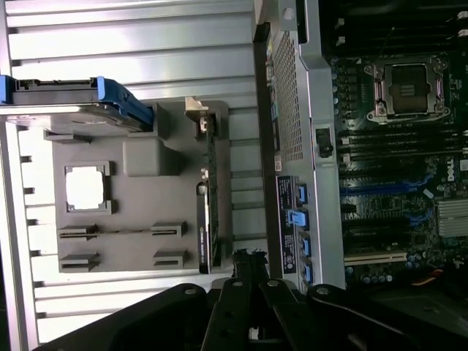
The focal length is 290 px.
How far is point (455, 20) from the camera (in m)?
0.33
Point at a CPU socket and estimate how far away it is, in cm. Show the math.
Position in the image: (408, 85)
Edges: (373, 92), (442, 88)
Size in the image = sqrt((442 - 373)^2 + (92 - 88)^2) = 69 px
Actual size: about 8.3 cm
Depth = focal length * actual size / size in the image = 290 * 8.3 / 69 = 34.9 cm
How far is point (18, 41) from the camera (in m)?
0.35
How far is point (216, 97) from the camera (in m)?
0.36
